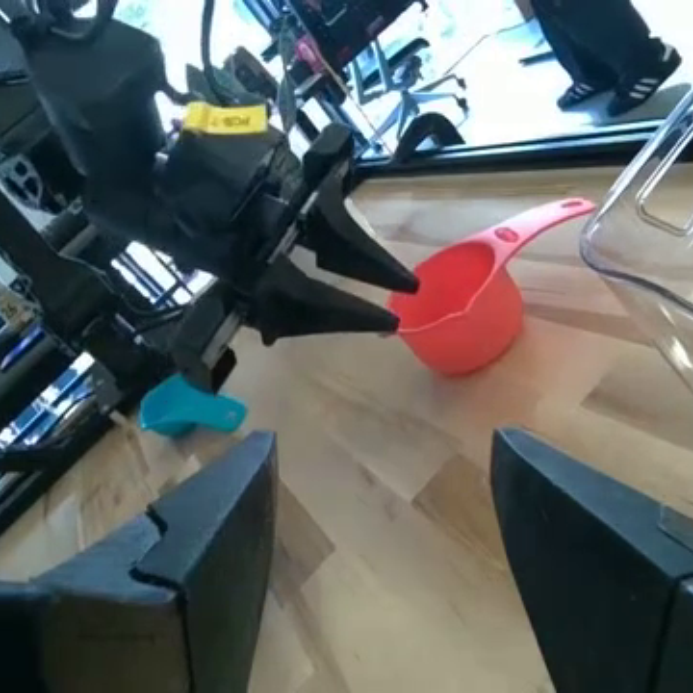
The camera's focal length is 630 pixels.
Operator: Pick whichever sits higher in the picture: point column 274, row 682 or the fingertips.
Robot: the fingertips
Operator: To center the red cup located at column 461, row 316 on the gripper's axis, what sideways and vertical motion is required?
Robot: 6.0 cm right, 5.0 cm down
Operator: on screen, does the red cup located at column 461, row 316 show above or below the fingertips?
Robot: above
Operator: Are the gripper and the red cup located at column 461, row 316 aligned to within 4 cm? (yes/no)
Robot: no
